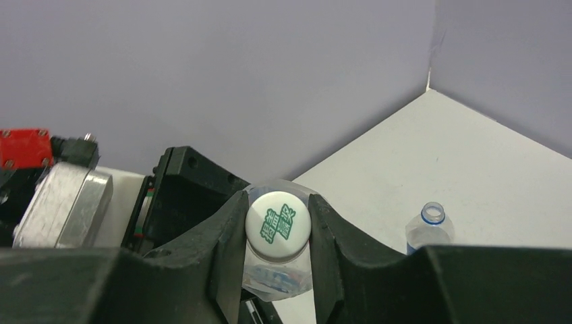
- pixel (39, 181) z distance from camera: 13.5 centimeters
- 3D distance between pixel (228, 138) and pixel (471, 33): 60.6 centimeters
- nearer item, pixel (471, 33) vs pixel (196, 153): Pixel (196, 153)
- real distance pixel (185, 172) to pixel (25, 83): 38.1 centimeters
- pixel (185, 172) distance from lens: 18.6 centimeters
- pixel (25, 83) depth: 39.9 centimeters
- pixel (210, 98) distance from lens: 54.7 centimeters
- pixel (228, 138) depth estimate: 61.9 centimeters
